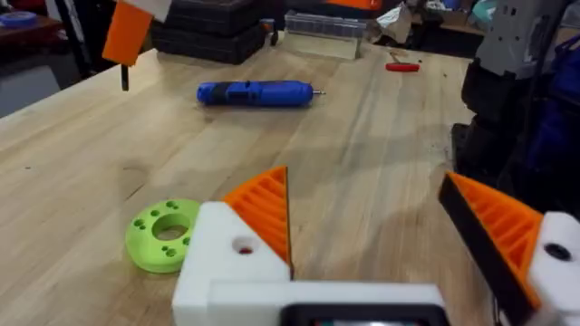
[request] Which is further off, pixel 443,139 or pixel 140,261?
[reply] pixel 443,139
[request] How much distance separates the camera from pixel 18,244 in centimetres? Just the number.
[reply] 34
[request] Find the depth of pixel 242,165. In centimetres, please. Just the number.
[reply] 47
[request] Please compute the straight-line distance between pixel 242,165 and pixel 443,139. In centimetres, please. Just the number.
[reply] 33
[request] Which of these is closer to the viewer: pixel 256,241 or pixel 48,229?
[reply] pixel 256,241
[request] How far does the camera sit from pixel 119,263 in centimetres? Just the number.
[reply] 33
